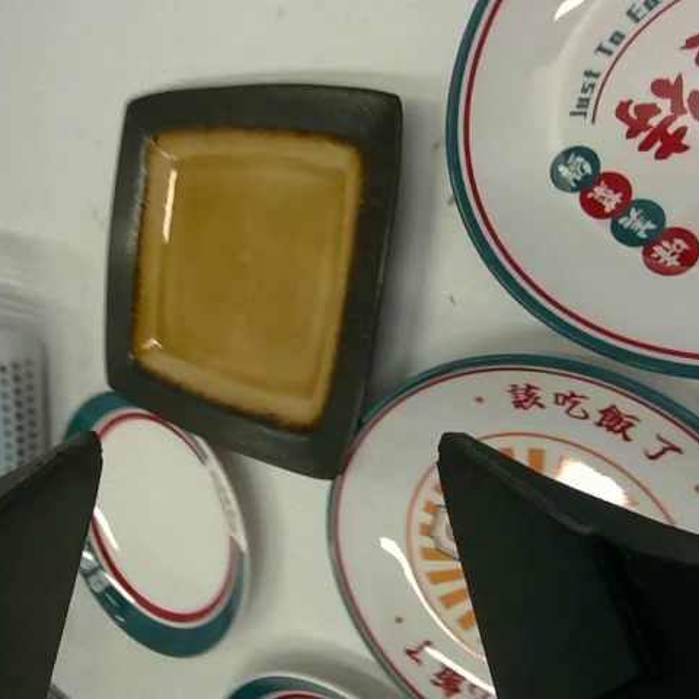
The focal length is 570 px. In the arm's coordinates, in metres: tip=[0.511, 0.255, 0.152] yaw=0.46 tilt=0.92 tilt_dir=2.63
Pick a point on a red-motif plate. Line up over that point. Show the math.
Red-motif plate: at (591, 105)
Spot straight below the gripper: (459, 369)
Gap right in the picture ≈ 0.049 m
Gap up in the picture ≈ 0.113 m
Picture right, in the arm's axes = (cos(yaw), sin(yaw)) = (cos(0.46), sin(0.46)) = (0.896, 0.444)
Picture up, in the arm's axes = (-sin(yaw), cos(yaw)) = (-0.444, 0.896)
Move = gap right × picture right + gap up × picture up = 0.049 × (0.896, 0.444) + 0.113 × (-0.444, 0.896) = (-0.006, 0.123) m
New position = tip + move = (0.511, 0.255) + (-0.006, 0.123) = (0.505, 0.378) m
Distance to move = √((-0.006)² + 0.123²) = 0.123 m
Lined up before the move (within 0.02 m)? 0.123 ≥ 0.02, so no
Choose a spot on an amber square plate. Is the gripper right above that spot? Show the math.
Amber square plate: at (255, 190)
Spot straight below the gripper: (459, 369)
Gap right in the picture ≈ -0.122 m
Gap up in the picture ≈ 0.095 m
Picture right, in the arm's axes = (cos(yaw), sin(yaw)) = (cos(0.46), sin(0.46)) = (0.896, 0.444)
Picture up, in the arm's axes = (-sin(yaw), cos(yaw)) = (-0.444, 0.896)
Move = gap right × picture right + gap up × picture up = -0.122 × (0.896, 0.444) + 0.095 × (-0.444, 0.896) = (-0.151, 0.031) m
New position = tip + move = (0.511, 0.255) + (-0.151, 0.031) = (0.360, 0.286) m
Distance to move = √((-0.151)² + 0.031²) = 0.154 m
Lined up (within 0.02 m)? 0.154 ≥ 0.02, so no
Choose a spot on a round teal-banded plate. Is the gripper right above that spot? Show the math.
Round teal-banded plate: at (165, 568)
Spot straight below the gripper: (459, 369)
Gap right in the picture ≈ -0.224 m
Gap up in the picture ≈ -0.173 m
Picture right, in the arm's axes = (cos(yaw), sin(yaw)) = (cos(0.46), sin(0.46)) = (0.896, 0.444)
Picture up, in the arm's axes = (-sin(yaw), cos(yaw)) = (-0.444, 0.896)
Move = gap right × picture right + gap up × picture up = -0.224 × (0.896, 0.444) + (-0.173) × (-0.444, 0.896) = (-0.124, -0.254) m
New position = tip + move = (0.511, 0.255) + (-0.124, -0.254) = (0.387, 0.001) m
Distance to move = √((-0.124)² + (-0.254)²) = 0.283 m
Lined up (within 0.02 m)? 0.283 ≥ 0.02, so no
